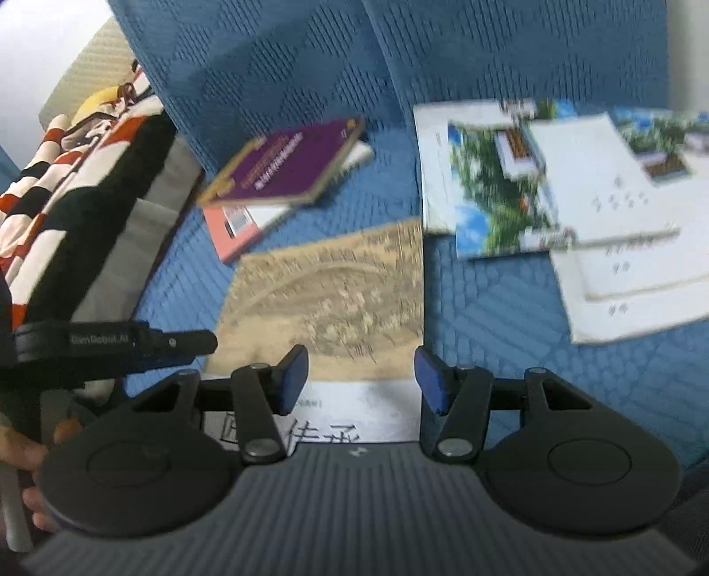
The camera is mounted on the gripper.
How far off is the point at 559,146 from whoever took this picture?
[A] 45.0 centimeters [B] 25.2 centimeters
B
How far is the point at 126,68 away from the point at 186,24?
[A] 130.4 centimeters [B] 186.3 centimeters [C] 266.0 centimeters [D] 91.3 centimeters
A
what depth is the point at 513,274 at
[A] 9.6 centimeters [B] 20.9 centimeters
B
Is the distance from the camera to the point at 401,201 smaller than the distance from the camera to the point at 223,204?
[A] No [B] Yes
B
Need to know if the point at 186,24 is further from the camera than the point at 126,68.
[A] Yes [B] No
B
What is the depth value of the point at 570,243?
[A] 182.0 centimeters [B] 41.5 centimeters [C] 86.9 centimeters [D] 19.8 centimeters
D
